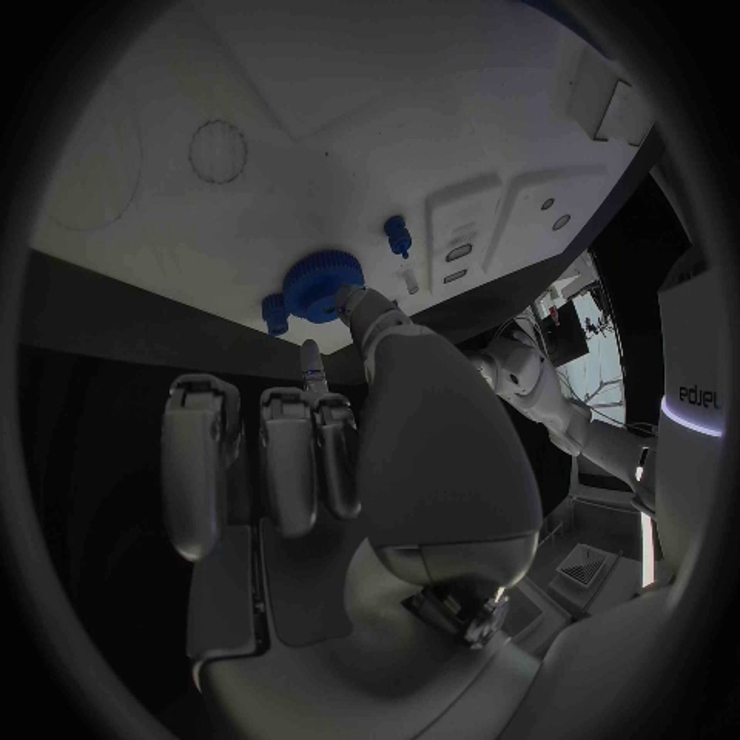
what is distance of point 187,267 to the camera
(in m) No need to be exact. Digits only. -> 0.09
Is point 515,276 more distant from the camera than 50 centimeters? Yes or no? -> no
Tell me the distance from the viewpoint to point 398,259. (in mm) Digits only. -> 157
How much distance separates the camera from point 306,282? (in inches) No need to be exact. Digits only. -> 5
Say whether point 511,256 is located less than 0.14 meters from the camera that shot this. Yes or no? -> no
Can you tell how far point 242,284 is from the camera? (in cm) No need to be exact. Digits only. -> 12
